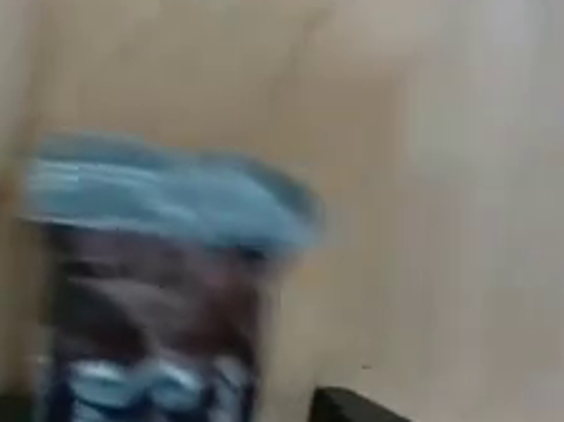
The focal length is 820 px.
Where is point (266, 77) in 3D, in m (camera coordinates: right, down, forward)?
(-0.002, -0.015, 0.099)

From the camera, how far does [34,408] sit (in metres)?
0.091

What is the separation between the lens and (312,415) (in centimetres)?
10.9

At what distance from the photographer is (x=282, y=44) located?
0.099m

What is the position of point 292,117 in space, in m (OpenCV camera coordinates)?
(0.001, -0.011, 0.100)

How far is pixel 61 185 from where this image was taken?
0.259ft

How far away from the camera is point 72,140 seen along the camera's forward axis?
0.094 metres

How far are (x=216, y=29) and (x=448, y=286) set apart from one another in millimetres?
43

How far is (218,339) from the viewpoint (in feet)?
0.279

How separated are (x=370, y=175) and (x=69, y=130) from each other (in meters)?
0.036

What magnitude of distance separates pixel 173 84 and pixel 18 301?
0.031 metres

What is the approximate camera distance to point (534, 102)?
108mm

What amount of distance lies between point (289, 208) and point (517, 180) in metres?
0.035

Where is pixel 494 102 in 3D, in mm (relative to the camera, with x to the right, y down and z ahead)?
(24, -13, 107)

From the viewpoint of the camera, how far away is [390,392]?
0.109m

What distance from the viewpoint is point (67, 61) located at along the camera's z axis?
9.2 centimetres

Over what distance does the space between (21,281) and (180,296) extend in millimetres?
24

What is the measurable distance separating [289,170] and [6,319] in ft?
0.126
